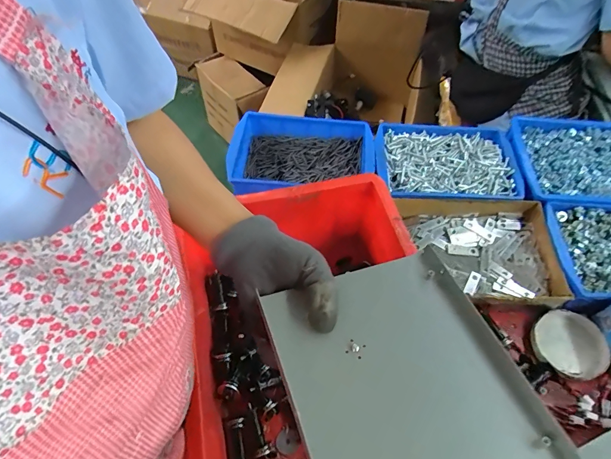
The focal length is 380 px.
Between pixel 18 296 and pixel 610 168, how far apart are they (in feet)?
2.93

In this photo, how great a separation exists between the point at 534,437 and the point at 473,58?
978 mm

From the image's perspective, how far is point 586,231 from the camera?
61.6 centimetres

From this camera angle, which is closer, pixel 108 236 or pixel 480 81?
pixel 108 236

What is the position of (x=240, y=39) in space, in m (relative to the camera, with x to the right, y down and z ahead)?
(-0.278, -0.824, 1.660)

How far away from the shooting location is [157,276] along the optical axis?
0.607 feet

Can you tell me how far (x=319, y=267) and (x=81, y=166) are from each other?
18.6cm

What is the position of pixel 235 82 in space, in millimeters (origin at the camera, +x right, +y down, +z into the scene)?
(-304, -643, 1674)

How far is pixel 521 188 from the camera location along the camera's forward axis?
0.65m

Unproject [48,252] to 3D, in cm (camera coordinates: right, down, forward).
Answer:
(-9.4, 0.8, 14.3)

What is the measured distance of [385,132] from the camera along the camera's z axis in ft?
2.37

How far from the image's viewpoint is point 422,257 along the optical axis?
1.154ft

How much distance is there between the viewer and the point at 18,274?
151mm

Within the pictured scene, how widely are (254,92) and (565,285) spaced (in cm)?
142.5

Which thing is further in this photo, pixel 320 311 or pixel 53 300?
pixel 320 311

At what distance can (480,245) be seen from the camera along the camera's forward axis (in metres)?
0.64

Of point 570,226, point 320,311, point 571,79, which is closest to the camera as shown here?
point 320,311

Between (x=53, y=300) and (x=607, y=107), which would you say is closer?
(x=53, y=300)

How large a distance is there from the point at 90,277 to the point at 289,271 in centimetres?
17.1

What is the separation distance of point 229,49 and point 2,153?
5.644ft

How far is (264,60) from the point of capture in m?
1.62

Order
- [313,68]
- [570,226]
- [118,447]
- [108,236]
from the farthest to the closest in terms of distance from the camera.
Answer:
1. [313,68]
2. [570,226]
3. [118,447]
4. [108,236]

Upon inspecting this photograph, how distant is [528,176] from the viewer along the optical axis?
66.2cm
